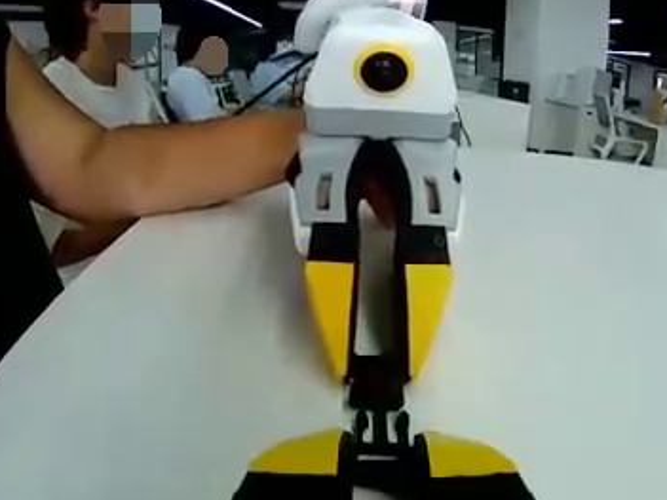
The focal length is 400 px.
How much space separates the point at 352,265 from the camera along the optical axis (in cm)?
17.3

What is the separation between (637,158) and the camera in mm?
2428

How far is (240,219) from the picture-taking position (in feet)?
1.116

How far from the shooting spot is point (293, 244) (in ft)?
0.944

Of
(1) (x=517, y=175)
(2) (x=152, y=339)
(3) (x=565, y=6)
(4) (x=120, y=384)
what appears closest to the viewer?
(4) (x=120, y=384)

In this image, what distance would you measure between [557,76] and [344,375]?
4953 millimetres

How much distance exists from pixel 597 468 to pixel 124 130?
0.421 metres

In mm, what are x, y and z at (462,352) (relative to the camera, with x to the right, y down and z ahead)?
(58, 47, 172)

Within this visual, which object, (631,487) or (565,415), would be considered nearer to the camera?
(631,487)

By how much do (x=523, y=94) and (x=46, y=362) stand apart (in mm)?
5101

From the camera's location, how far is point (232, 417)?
143 millimetres

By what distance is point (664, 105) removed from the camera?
2.399 meters

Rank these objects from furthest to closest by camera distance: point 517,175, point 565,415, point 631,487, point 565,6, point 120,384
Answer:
point 565,6
point 517,175
point 120,384
point 565,415
point 631,487

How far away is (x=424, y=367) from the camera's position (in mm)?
165

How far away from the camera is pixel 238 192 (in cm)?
34.5

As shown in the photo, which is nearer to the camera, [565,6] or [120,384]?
[120,384]

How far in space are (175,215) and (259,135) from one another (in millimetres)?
113

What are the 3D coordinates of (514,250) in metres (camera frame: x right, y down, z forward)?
(0.130, -0.001, 0.269)

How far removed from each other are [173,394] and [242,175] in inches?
8.45

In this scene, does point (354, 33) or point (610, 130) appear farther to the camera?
point (610, 130)

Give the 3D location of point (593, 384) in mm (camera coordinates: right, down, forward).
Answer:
(112, 59, 141)

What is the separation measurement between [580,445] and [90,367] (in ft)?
0.717

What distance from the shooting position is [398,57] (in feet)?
0.526
